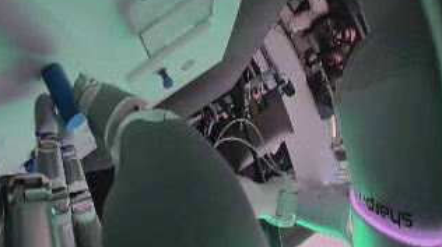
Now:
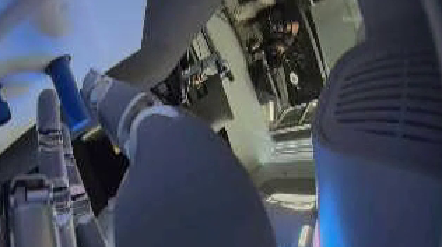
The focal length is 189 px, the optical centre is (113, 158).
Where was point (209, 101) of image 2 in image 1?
[268, 115]
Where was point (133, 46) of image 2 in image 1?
[218, 58]
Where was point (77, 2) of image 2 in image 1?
[206, 33]
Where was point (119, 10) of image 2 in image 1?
[219, 37]
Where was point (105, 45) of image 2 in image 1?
[207, 56]
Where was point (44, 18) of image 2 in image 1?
[194, 39]
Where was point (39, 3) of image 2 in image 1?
[196, 32]
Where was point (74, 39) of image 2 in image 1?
[198, 51]
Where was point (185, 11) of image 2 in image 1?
[249, 34]
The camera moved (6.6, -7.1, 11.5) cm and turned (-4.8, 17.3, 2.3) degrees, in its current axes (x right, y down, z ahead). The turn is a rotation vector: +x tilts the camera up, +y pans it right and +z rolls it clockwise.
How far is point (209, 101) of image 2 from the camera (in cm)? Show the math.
Match in image 1: (268, 115)
Lens distortion: too large to triangulate
Estimated depth: about 141.2 cm
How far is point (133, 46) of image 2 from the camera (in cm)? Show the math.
Match in image 1: (218, 58)
Lens distortion: too large to triangulate
Estimated depth: about 20.5 cm
